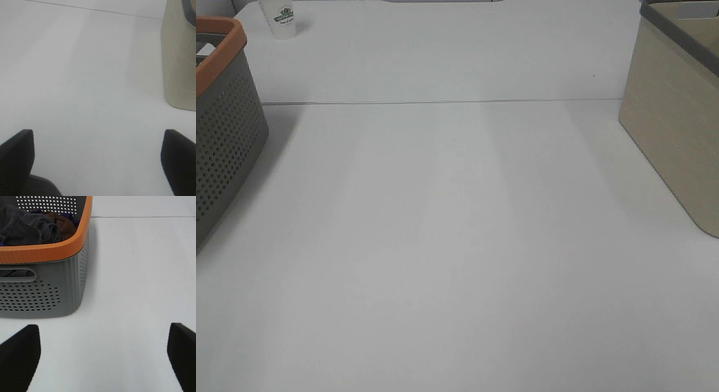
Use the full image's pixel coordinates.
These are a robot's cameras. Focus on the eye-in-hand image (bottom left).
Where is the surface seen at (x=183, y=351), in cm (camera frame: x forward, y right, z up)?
(10.1, 4.3, -2.8)

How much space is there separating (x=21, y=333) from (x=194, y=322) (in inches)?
15.94

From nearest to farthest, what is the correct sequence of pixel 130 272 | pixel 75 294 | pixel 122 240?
pixel 75 294 < pixel 130 272 < pixel 122 240

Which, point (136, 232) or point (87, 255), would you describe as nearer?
point (87, 255)

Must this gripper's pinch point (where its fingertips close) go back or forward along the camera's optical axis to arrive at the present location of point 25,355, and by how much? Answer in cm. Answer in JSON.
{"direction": "back", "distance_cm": 2.0}

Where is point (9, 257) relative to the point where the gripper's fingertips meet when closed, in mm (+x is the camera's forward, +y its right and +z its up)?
(157, -124, 76)

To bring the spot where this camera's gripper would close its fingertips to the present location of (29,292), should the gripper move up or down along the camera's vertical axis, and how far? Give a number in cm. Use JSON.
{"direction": "up", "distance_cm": 2.9}

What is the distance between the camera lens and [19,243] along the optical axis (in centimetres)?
46.2

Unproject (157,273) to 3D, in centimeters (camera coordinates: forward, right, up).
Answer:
(52.2, 15.6, 5.3)

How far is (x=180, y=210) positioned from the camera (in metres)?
0.745

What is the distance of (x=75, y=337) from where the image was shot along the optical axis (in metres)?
0.402

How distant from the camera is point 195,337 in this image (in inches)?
3.86

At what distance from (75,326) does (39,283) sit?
0.414 feet

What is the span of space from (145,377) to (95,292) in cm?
21.1

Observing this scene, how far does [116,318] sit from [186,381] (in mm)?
331

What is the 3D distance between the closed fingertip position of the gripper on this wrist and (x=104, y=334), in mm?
290

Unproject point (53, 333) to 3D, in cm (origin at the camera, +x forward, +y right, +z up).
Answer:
(40.7, -8.8, -7.8)

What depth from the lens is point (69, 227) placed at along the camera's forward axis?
19.28 inches

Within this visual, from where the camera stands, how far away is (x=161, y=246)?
60.0 cm

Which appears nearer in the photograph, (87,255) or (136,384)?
(136,384)

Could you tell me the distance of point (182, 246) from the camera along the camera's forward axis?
23.62 inches

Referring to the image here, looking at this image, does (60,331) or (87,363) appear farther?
(60,331)

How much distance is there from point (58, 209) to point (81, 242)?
0.355 m

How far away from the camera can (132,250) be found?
0.585 metres

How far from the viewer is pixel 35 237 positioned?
1.469 feet

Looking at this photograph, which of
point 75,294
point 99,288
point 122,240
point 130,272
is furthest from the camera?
point 122,240

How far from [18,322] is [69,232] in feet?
0.775
